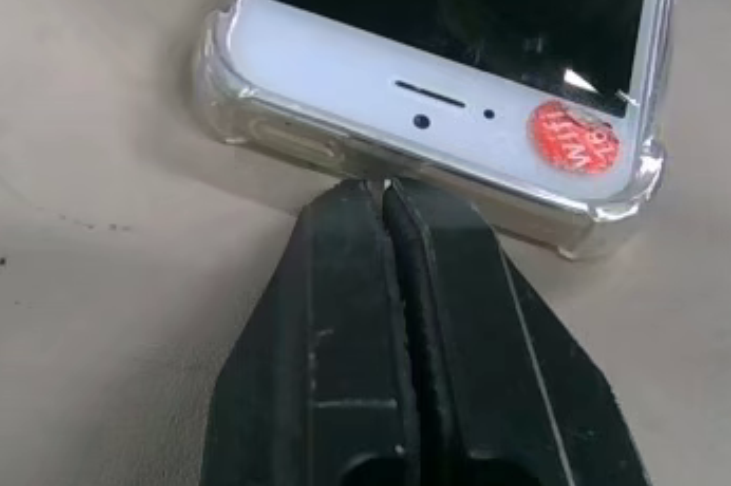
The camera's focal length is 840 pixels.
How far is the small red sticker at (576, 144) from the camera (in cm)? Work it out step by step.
Actual size ≈ 1.2 cm
Edge pixels: (529, 120), (614, 164)
Size in pixels = √((614 - 529)² + (164 - 120)²) = 96 px
Distance from the camera = focal length · actual size / size in pixels = 840 · 1.2 / 96 = 10.5 cm
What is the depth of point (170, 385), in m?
0.093
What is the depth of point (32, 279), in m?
0.098
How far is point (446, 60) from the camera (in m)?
0.112
